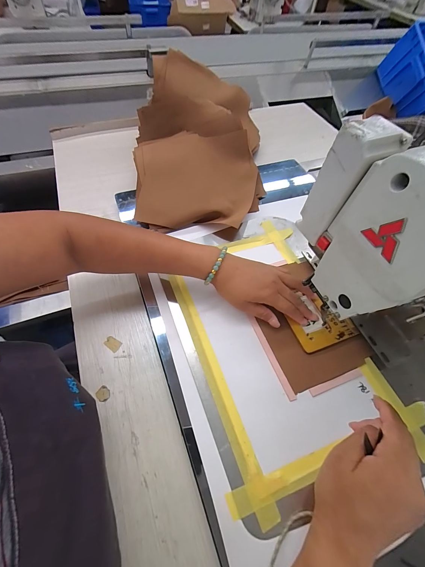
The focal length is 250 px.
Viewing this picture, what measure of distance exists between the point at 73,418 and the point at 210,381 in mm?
168

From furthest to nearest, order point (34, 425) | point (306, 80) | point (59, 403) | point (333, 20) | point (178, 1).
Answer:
1. point (333, 20)
2. point (178, 1)
3. point (306, 80)
4. point (59, 403)
5. point (34, 425)

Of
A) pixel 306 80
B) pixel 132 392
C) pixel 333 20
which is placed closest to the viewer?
pixel 132 392

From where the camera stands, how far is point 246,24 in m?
1.80

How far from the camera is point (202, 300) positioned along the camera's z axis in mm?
397

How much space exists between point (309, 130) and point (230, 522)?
94.3 cm

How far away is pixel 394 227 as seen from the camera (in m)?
0.21

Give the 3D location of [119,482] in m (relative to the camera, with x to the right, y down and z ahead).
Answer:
(-0.110, 0.235, 0.287)

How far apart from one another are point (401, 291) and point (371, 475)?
0.536ft

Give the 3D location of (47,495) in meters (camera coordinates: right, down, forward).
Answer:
(-0.118, 0.152, 0.172)

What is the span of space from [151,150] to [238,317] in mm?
390

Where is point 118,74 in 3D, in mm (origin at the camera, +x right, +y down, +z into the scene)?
(-354, -782, 899)

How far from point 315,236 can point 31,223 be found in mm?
341

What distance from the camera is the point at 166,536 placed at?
0.27 meters

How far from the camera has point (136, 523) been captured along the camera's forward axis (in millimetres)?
270

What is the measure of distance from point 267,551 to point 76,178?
2.319ft

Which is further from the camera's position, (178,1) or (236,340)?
(178,1)

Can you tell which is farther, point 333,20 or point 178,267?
point 333,20

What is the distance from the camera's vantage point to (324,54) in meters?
1.15

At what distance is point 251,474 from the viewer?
0.29 m

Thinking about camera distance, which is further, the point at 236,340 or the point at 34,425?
the point at 236,340

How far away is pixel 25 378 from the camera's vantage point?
21.2 cm

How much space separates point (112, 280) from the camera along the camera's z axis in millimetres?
422
